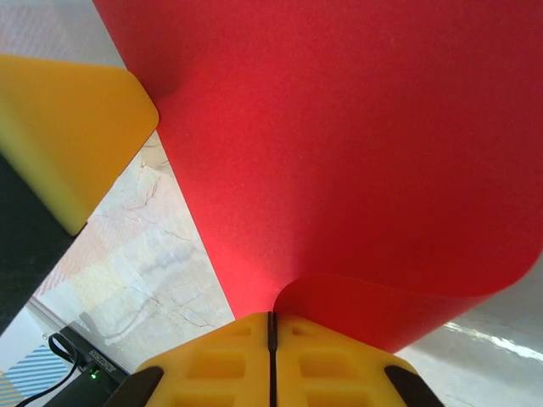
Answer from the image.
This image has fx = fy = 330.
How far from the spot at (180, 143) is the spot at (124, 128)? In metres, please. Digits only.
0.027
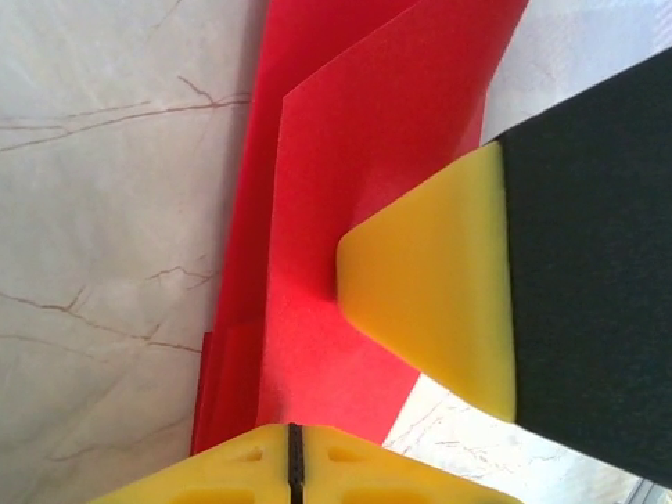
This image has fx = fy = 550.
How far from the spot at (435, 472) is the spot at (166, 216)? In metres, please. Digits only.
0.054
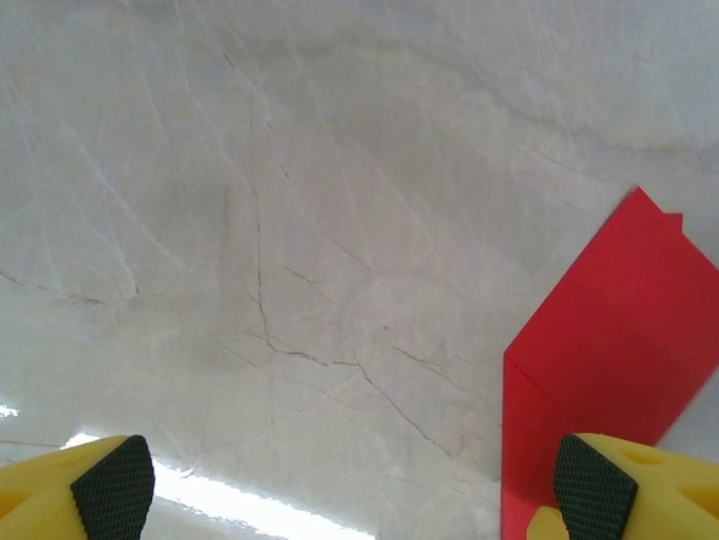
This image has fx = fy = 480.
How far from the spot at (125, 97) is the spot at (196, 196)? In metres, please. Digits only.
0.036
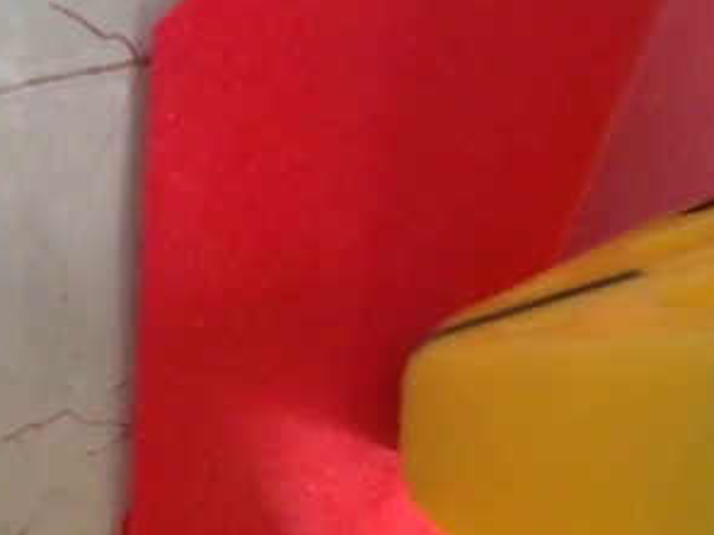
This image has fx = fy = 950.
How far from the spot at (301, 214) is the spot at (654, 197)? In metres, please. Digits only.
0.058
